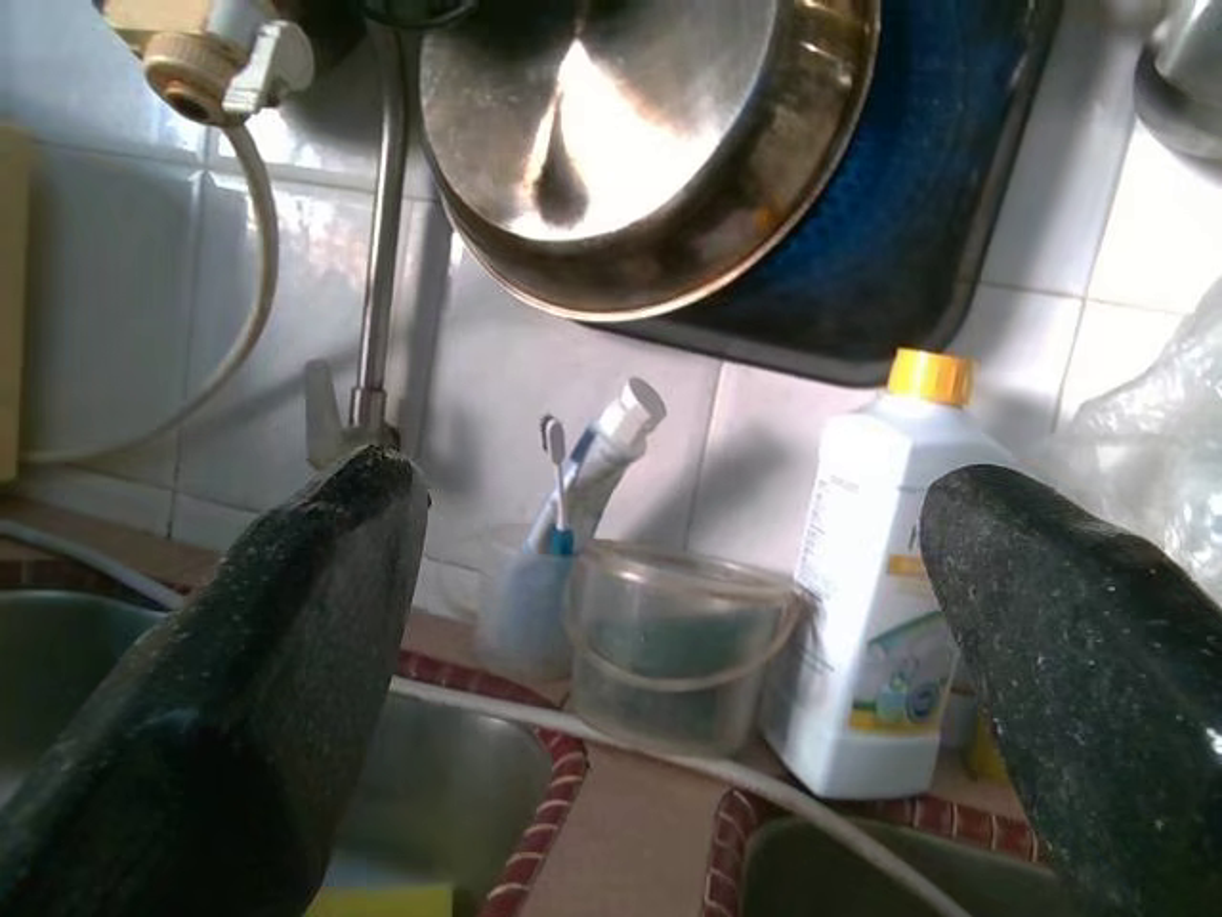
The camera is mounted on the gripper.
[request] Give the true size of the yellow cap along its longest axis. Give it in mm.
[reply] 37
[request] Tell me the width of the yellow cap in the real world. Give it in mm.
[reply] 22
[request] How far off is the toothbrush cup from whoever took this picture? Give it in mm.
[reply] 435
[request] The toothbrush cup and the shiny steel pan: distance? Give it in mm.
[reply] 242
